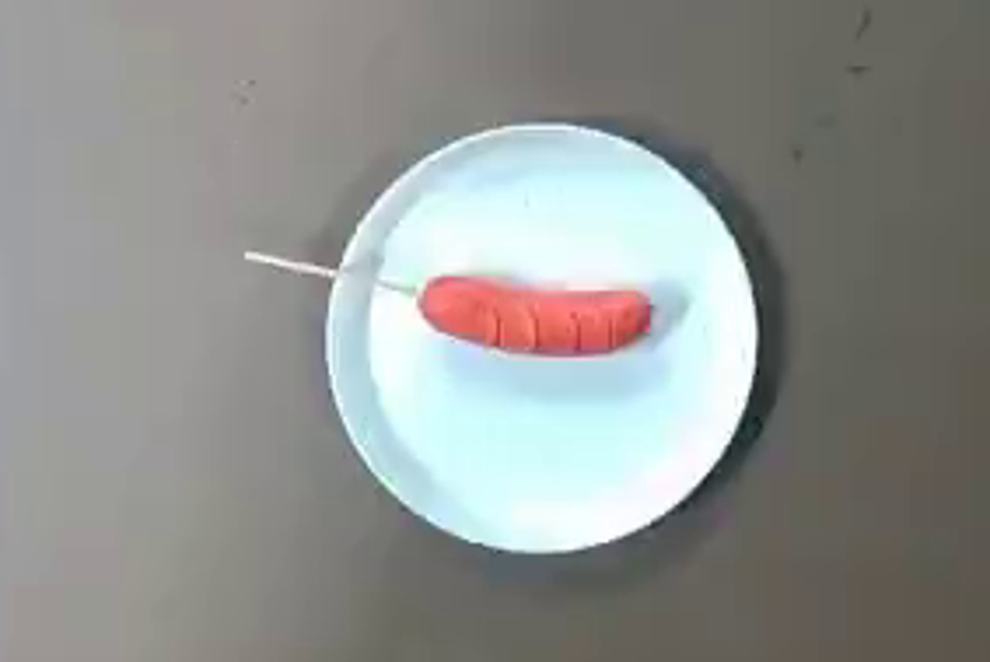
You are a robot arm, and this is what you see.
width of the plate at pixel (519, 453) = 184 mm
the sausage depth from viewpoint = 568 mm
